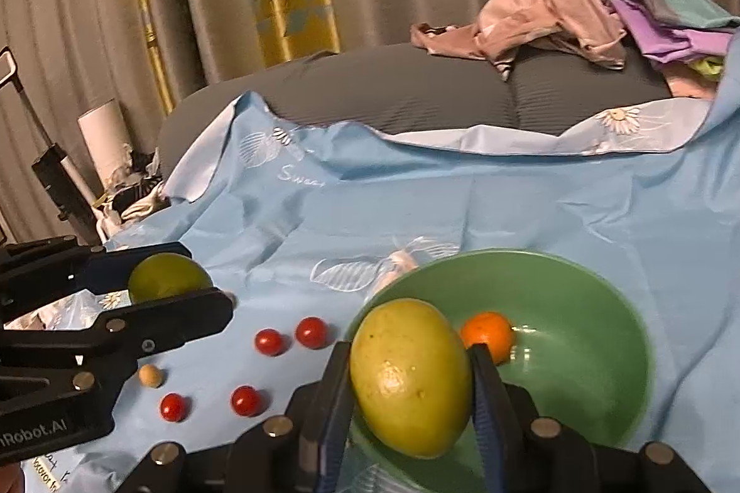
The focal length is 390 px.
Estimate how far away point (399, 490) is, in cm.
23.2
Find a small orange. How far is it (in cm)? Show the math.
Position in the image: (492, 330)
Edge pixels: (467, 321), (511, 347)
Apparent size = √((511 - 467)² + (347 - 321)²) = 51 px
Real size ≈ 4.2 cm
Depth = focal length · real size / apparent size = 390 · 4.2 / 51 = 32.1 cm
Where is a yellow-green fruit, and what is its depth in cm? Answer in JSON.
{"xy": [411, 378], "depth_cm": 9.2}
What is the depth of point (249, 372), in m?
0.340
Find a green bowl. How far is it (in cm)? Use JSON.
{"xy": [582, 352], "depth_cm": 28.7}
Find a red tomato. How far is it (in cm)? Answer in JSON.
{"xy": [310, 333], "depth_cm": 34.6}
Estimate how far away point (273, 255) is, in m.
0.464
